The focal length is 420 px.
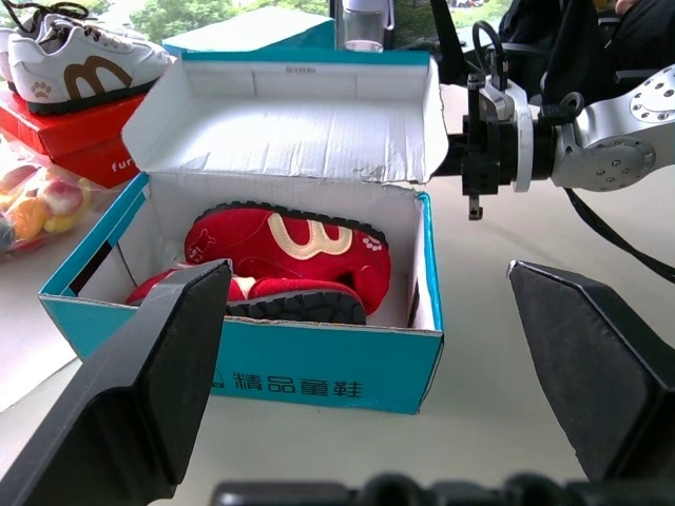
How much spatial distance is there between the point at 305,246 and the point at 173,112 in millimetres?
182

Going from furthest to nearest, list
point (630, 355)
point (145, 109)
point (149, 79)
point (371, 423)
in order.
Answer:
point (149, 79) → point (145, 109) → point (371, 423) → point (630, 355)

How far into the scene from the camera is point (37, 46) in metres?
0.37

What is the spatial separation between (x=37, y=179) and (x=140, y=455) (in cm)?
38.4

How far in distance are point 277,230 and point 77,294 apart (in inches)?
5.04

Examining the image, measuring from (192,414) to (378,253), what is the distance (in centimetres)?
22.8

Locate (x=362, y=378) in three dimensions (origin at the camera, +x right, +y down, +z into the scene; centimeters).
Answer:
(1.5, 6.9, 23.0)

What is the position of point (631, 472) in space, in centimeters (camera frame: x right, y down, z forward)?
(4.7, 3.5, 6.5)

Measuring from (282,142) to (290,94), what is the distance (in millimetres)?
74

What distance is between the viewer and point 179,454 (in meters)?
0.07

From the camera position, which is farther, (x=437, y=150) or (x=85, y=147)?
(x=85, y=147)

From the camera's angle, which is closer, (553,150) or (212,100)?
(553,150)

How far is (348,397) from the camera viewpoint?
0.24 m

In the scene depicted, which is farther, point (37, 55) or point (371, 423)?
point (37, 55)

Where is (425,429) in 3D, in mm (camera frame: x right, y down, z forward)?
(52, 102, 241)

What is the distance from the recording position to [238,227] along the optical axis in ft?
0.97

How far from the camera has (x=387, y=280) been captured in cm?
29.6

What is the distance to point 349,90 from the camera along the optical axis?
1.199 feet

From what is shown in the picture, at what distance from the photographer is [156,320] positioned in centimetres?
6.9

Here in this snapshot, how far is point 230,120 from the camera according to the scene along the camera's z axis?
0.36 meters

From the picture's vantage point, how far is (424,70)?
13.83 inches

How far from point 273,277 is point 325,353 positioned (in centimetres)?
8.7

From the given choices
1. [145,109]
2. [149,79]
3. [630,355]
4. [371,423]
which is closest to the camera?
[630,355]
